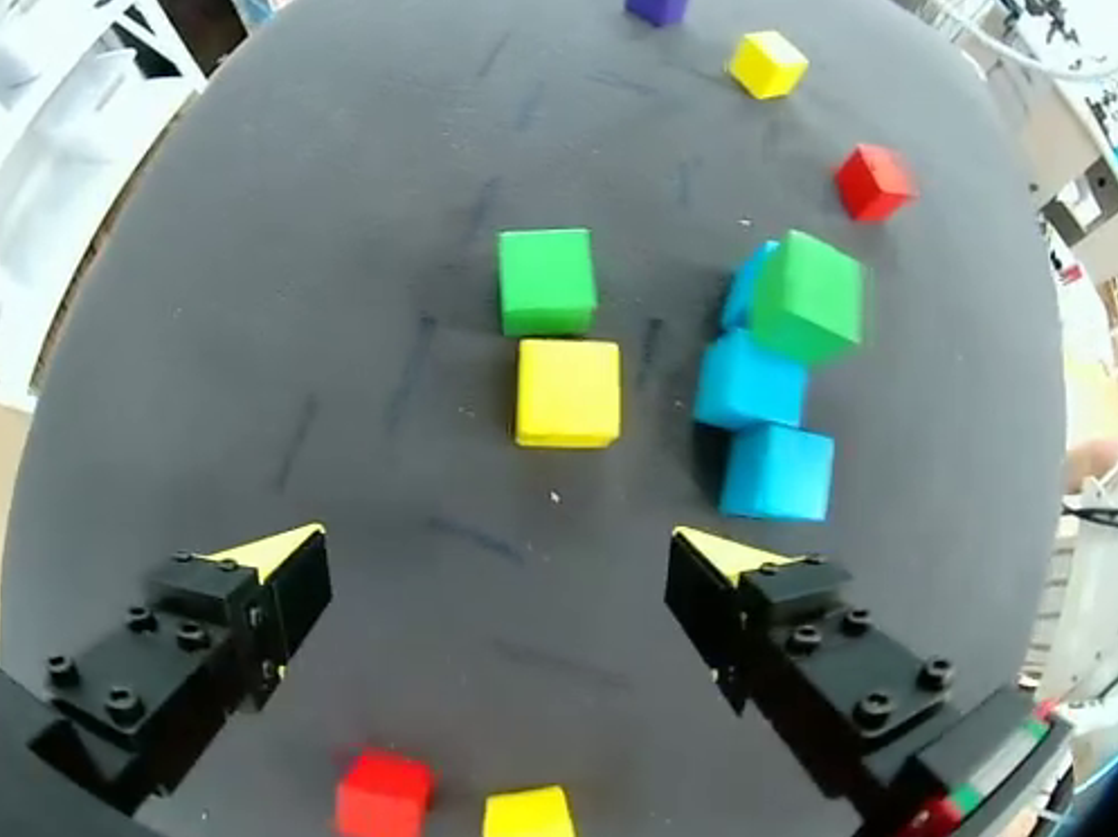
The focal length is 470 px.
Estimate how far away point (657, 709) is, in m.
0.139
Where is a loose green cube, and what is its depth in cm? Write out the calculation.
Location: (547, 280)
Opposite edges: (498, 282), (594, 282)
Apparent size = 594 - 498 = 96 px
Actual size ≈ 3.2 cm
Distance from the camera = focal length * actual size / apparent size = 470 * 3.2 / 96 = 15.7 cm
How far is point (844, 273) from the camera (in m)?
0.120
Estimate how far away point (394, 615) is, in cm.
15.4
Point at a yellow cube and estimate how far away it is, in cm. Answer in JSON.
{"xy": [565, 392], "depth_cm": 14.4}
